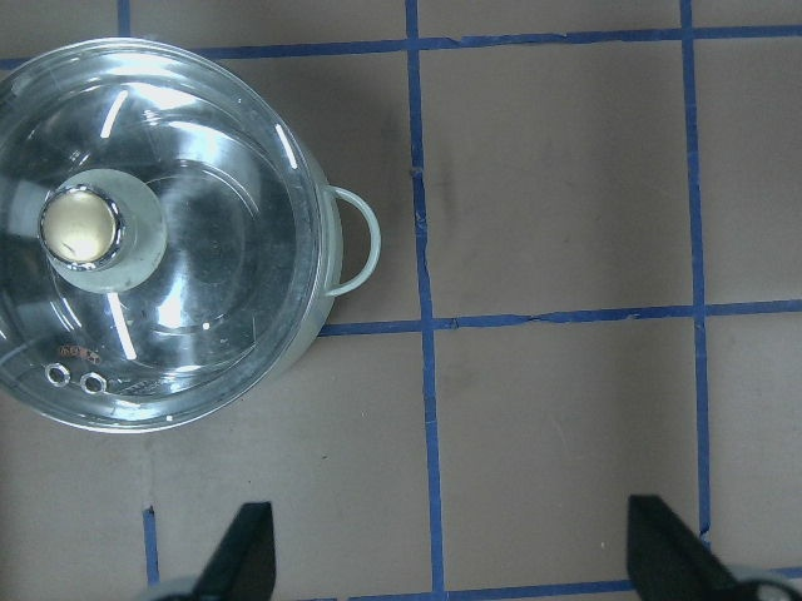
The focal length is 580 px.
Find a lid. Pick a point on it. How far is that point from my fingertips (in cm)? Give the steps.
Where the fingertips would meet: pixel (446, 510), depth ≈ 16.0 cm
Lid: pixel (214, 313), depth ≈ 43.3 cm
Forward = object depth − fingertip depth = 43.3 − 16.0 = 27.3 cm
Right of the fingertips ≈ -15.2 cm
Down from the fingertips ≈ -4.8 cm
Distance = √(forward² + right² + down²) = √(27.3² + (-15.2)² + (-4.8)²) = 31.6 cm
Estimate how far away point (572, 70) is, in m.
0.496
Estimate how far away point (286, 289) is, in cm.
37.8
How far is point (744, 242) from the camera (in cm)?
50.3
